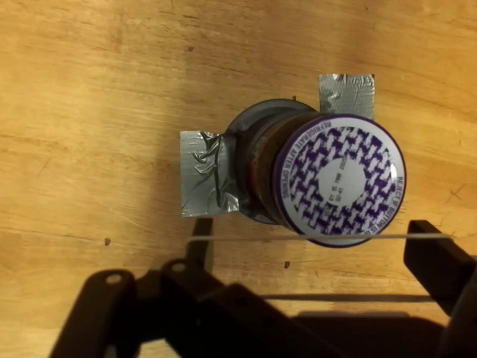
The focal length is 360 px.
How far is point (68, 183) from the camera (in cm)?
29.3
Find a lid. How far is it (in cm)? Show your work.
Location: (338, 182)
Opposite edges: (273, 174), (405, 174)
Apparent size = 405 - 273 = 132 px
Actual size ~ 6.5 cm
Distance = focal length * actual size / apparent size = 360 * 6.5 / 132 = 17.7 cm
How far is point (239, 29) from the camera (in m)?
0.291
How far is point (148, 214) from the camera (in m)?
0.304
